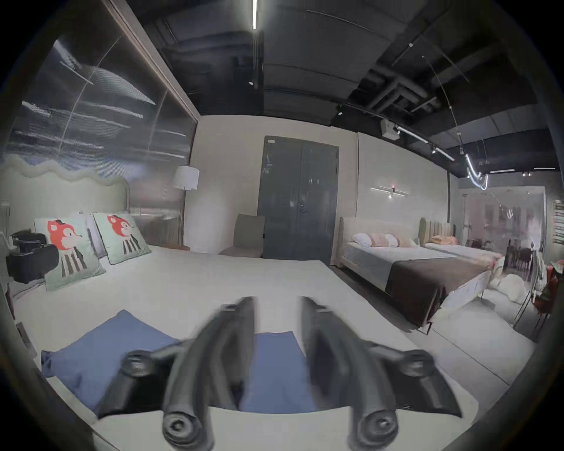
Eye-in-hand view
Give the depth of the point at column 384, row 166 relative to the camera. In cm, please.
The camera is 305.5 cm from the point at column 384, row 166.
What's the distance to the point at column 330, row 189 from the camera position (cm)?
Maybe 300.0 cm.
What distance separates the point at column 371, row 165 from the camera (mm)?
It's 3020 mm away.
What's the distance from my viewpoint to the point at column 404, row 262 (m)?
Looks like 1.481 m.
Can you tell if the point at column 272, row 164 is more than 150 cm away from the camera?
Yes.
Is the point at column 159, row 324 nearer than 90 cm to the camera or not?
Yes.
